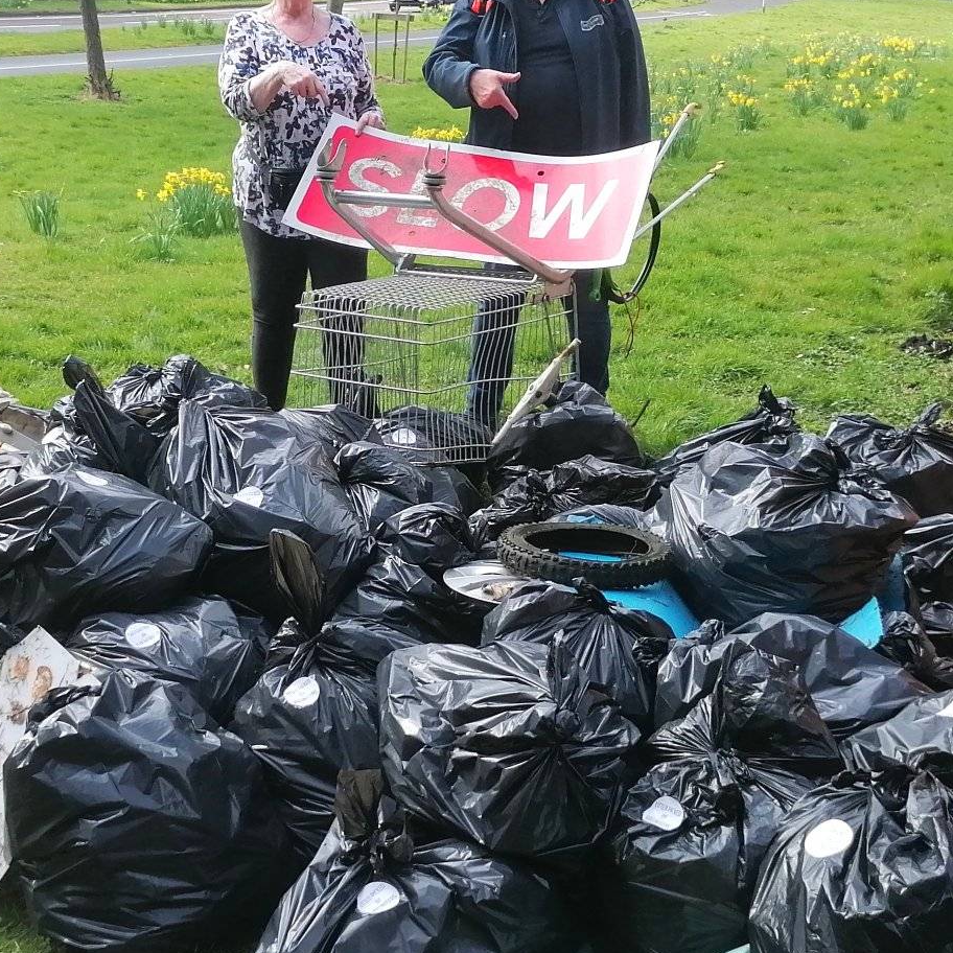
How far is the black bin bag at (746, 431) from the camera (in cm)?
377.0
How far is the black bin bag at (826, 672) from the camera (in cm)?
281.8
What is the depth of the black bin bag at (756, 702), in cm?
263.5
